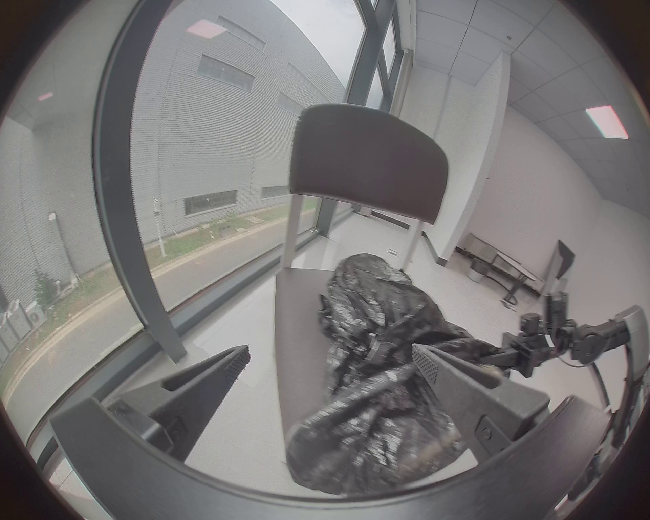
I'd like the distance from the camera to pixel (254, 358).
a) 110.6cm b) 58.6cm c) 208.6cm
b

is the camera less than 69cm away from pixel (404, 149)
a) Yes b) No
a

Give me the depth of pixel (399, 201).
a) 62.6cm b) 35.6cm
b

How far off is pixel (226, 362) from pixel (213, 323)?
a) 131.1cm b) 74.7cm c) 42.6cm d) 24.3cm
b

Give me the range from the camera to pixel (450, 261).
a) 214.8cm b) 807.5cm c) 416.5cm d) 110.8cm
a

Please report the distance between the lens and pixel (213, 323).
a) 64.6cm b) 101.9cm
a

